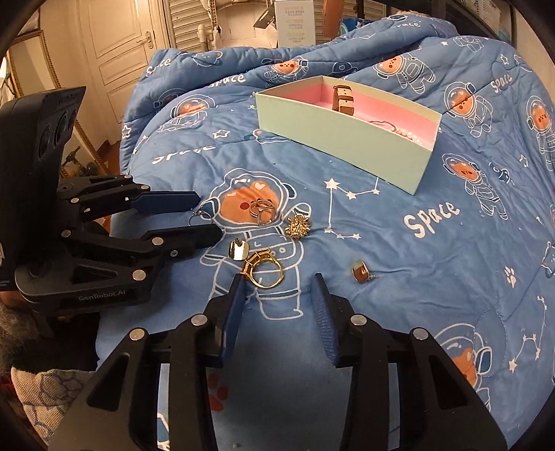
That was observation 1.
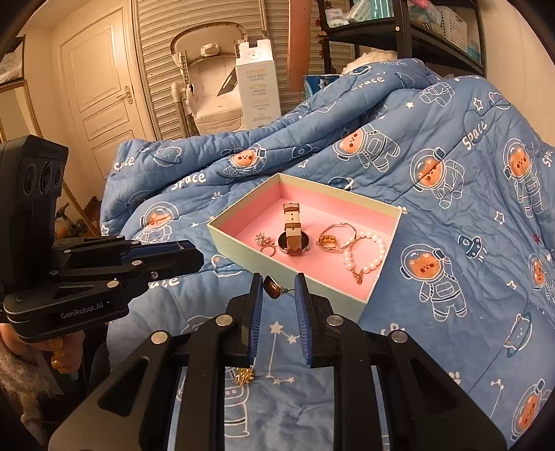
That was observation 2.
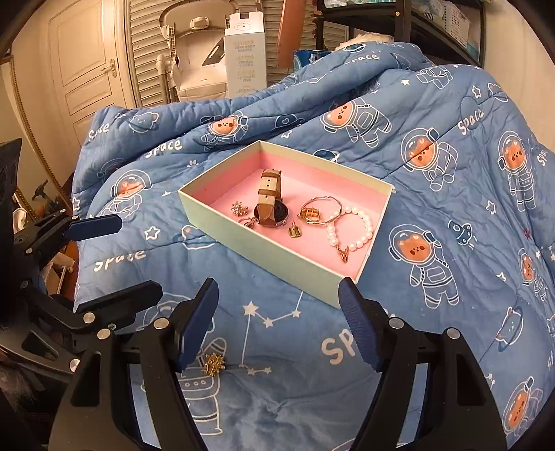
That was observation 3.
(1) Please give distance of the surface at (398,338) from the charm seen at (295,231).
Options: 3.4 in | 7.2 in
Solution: 7.2 in
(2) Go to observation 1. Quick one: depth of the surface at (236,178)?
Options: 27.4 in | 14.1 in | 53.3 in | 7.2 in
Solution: 7.2 in
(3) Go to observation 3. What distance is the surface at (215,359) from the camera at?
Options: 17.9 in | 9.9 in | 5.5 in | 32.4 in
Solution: 5.5 in
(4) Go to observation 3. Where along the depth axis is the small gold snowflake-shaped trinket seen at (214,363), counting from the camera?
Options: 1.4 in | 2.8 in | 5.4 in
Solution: 5.4 in
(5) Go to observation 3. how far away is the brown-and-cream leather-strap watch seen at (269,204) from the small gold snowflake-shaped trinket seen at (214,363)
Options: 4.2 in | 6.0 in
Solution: 6.0 in
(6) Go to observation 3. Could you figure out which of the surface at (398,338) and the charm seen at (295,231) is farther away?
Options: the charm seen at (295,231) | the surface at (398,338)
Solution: the charm seen at (295,231)
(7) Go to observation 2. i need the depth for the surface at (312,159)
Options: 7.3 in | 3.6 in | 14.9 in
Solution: 14.9 in
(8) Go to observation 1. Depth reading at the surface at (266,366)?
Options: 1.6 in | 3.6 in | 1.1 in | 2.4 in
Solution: 3.6 in
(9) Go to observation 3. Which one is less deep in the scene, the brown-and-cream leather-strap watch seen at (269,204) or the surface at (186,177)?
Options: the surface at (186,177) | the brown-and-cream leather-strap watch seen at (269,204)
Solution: the brown-and-cream leather-strap watch seen at (269,204)
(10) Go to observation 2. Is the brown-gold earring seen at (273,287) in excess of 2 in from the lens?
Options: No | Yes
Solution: Yes
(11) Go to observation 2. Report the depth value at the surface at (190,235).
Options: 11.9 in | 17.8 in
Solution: 11.9 in
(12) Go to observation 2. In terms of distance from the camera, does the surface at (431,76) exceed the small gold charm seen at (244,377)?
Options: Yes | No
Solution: Yes
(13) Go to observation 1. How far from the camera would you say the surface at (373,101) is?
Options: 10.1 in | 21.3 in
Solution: 10.1 in
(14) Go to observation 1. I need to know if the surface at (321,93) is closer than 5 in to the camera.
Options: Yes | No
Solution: No
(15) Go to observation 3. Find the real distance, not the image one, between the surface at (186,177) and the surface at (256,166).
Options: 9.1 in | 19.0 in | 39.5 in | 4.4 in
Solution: 4.4 in
